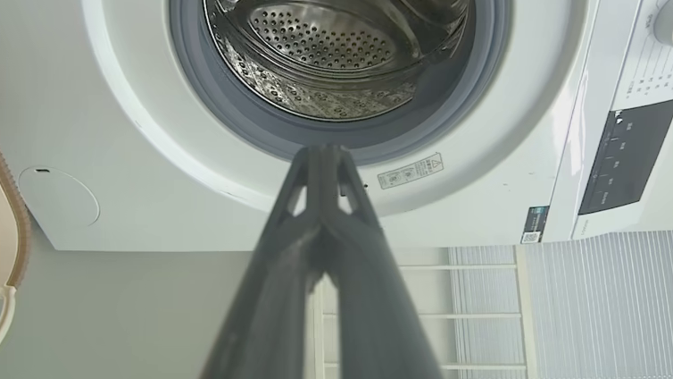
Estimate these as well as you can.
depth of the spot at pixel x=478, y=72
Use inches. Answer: About 17.7 inches.
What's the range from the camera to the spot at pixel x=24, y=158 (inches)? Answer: About 21.7 inches.
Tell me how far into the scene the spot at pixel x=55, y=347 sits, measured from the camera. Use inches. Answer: About 28.1 inches.
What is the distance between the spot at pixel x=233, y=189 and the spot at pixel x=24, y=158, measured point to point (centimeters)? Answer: About 27.0 centimeters.
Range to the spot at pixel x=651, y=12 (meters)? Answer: About 0.392 meters.
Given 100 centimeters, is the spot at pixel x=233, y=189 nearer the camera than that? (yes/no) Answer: Yes.
